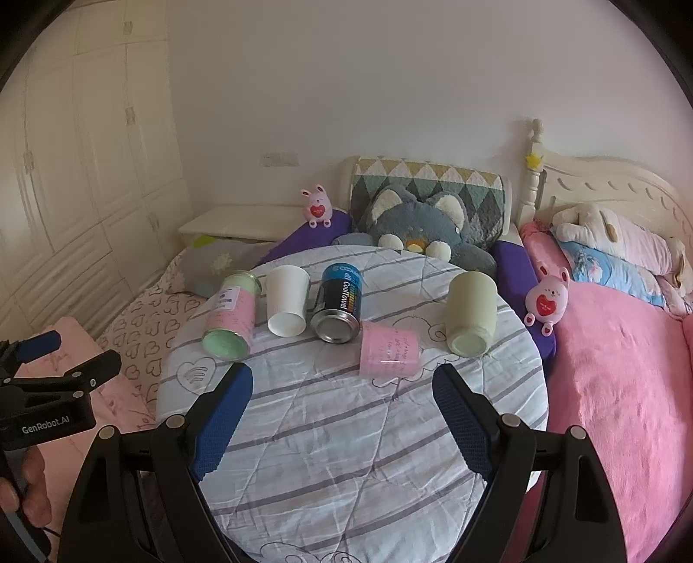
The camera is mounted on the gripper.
measured depth of the spot at pixel (415, 331) (cm) = 36.7
measured depth of the spot at pixel (202, 353) (cm) = 34.3
measured depth of the spot at pixel (454, 247) (cm) = 89.4
measured depth of the spot at pixel (191, 337) (cm) = 37.0
measured depth of the spot at pixel (395, 170) (cm) = 103.1
measured depth of the spot at pixel (186, 275) (cm) = 116.7
the spot at pixel (235, 182) distance from viewpoint (cm) = 157.2
dist the spot at pixel (202, 353) to the spot at pixel (395, 170) (cm) = 102.0
